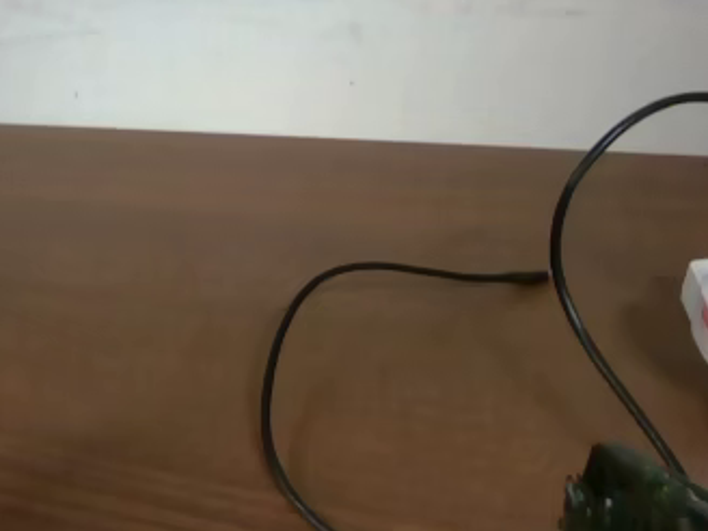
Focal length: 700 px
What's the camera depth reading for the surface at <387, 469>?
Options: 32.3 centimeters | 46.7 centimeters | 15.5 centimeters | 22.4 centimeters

32.3 centimeters

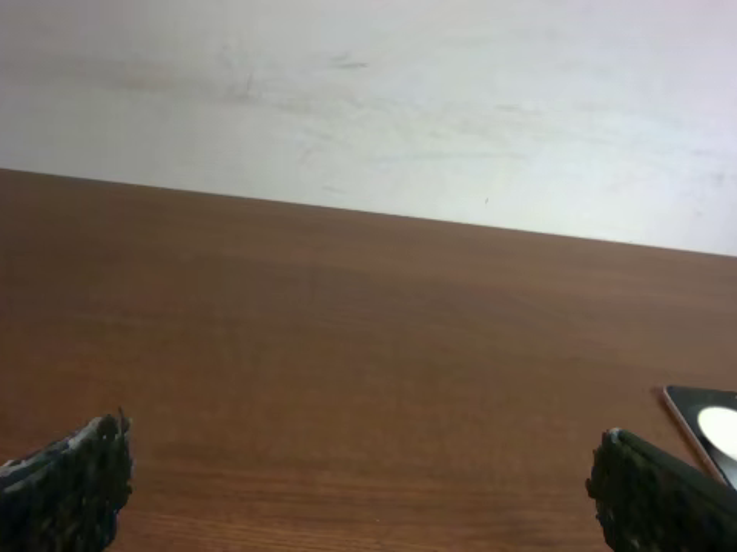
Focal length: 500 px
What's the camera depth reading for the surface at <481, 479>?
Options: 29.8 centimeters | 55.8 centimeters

29.8 centimeters

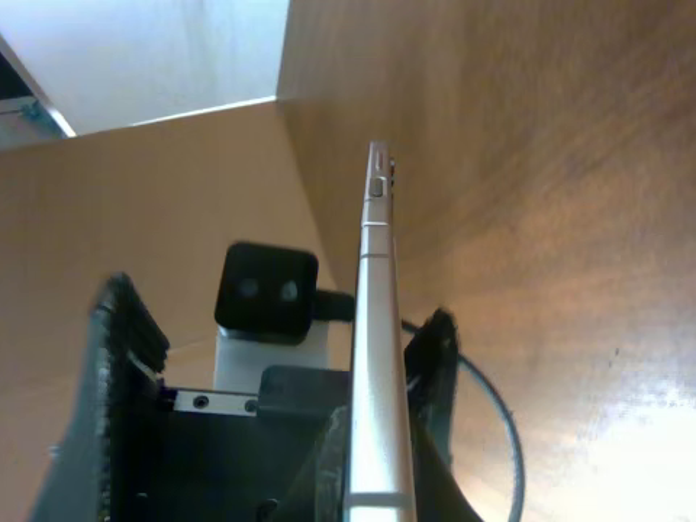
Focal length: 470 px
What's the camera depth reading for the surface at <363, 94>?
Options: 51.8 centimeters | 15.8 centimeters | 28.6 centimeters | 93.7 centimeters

51.8 centimeters

